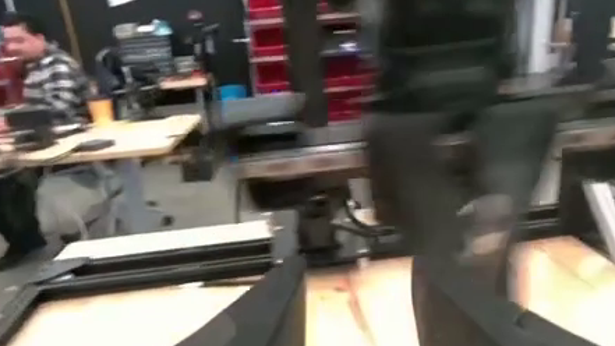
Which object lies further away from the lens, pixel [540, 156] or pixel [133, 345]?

pixel [133, 345]

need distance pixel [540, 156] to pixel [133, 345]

about 45.8 centimeters

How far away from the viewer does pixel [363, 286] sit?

about 55.3 centimeters

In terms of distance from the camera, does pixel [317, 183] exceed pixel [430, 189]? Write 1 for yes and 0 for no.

1

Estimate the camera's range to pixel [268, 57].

about 382.5 centimeters

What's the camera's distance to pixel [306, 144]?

about 19.4 centimeters

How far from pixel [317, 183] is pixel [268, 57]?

about 376.1 centimeters

